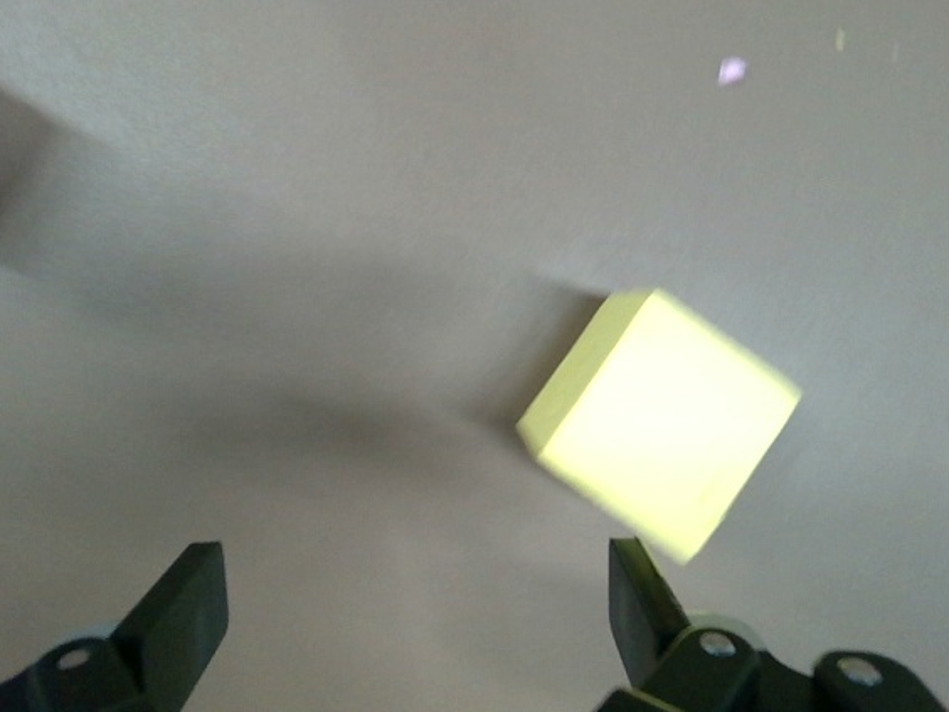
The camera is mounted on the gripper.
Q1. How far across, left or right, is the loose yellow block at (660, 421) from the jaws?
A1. Measured sideways from the fingers, the position of the loose yellow block at (660, 421) is 7.3 centimeters right.

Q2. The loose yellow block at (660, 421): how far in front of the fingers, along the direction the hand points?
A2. Looking down the gripper's axis, the fingertips are behind the loose yellow block at (660, 421) by 4.1 centimeters.

